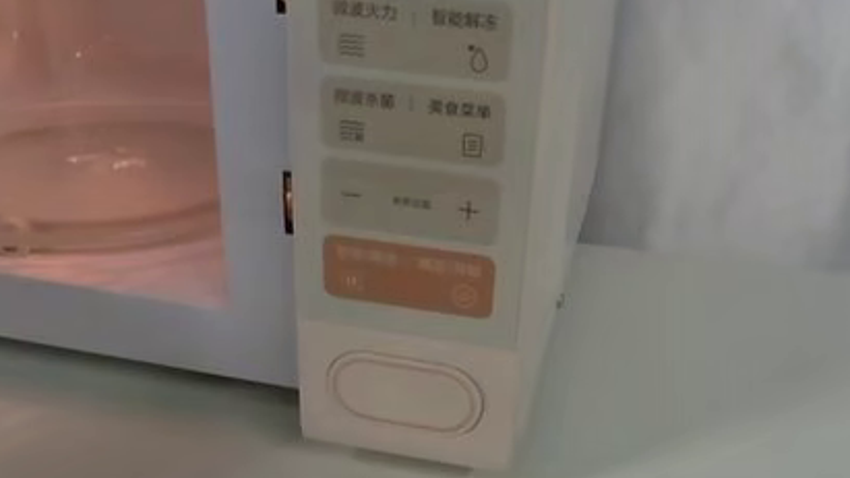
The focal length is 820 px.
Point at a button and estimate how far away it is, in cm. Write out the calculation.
Location: (393, 390)
Edges: (329, 379), (482, 405)
Apparent size = sqrt((482 - 329)**2 + (405 - 379)**2) = 155 px
Actual size ~ 5.6 cm
Distance from the camera = focal length * actual size / apparent size = 820 * 5.6 / 155 = 29.6 cm
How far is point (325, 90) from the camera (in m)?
0.250
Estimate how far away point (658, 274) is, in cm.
49.8
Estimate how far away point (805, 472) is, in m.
0.337
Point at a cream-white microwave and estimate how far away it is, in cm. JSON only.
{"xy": [228, 52], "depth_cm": 25.2}
